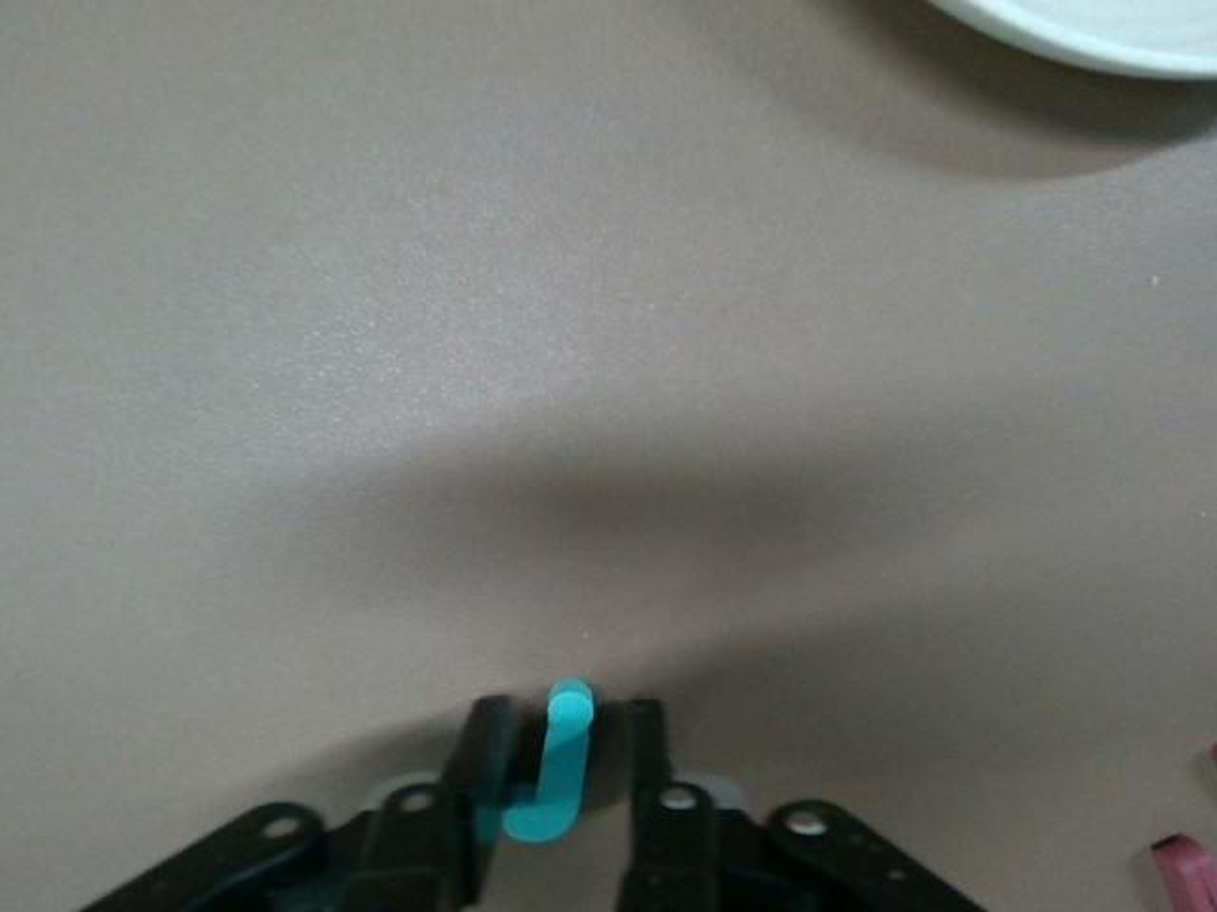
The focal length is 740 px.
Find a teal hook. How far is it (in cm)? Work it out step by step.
Pixel: (542, 808)
Endpoints: (531, 840), (588, 687)
Apparent span = sqrt((588 - 531)**2 + (840 - 687)**2) = 163 px
Actual span ~ 3.3 cm
Depth = focal length * actual span / apparent span = 740 * 3.3 / 163 = 15.0 cm
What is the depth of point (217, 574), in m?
0.150
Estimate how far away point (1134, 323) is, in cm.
16.0
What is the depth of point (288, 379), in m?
0.149
